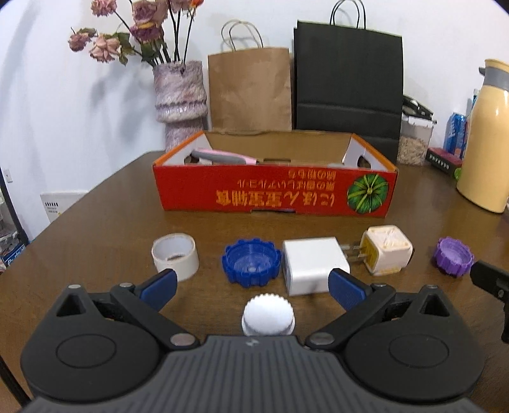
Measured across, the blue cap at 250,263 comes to 5 centimetres.
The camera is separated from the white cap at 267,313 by 16 centimetres.
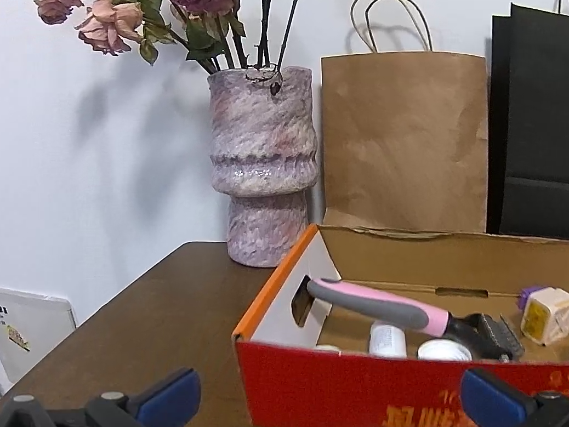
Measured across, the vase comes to 12 centimetres.
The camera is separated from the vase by 43 centimetres.
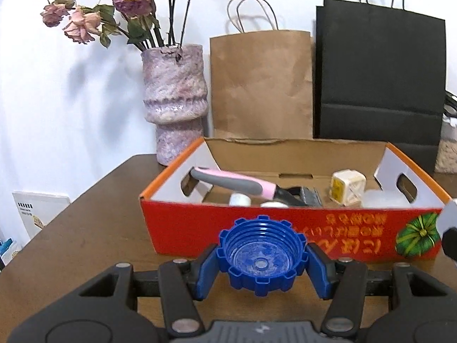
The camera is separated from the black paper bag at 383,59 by 39 centimetres.
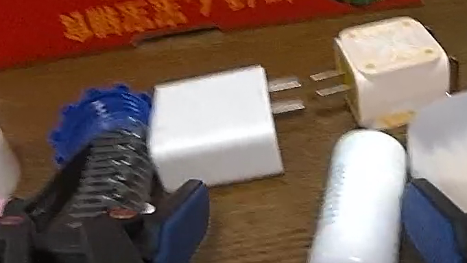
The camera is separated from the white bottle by 13 centimetres.
